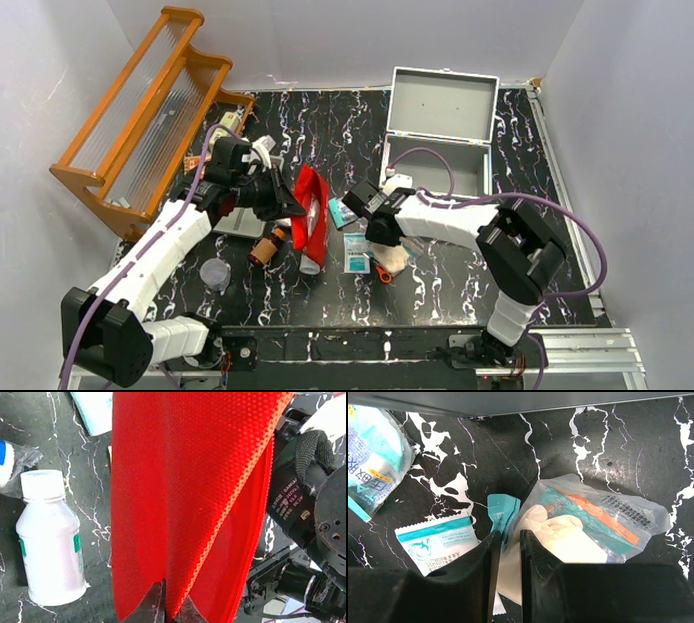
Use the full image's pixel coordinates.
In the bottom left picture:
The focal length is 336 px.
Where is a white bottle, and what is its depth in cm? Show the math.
Pixel: (53, 549)
Opposite edges: (36, 471), (63, 604)
Size in pixels = sqrt((63 - 36)^2 + (604 - 471)^2) = 136 px
Actual size ≈ 10.2 cm
Distance = focal length * actual size / size in pixels = 336 * 10.2 / 136 = 25.2 cm
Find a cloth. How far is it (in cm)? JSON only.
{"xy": [198, 467], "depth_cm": 9.3}
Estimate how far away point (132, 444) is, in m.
0.142
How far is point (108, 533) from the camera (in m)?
0.323
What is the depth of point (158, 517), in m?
0.130
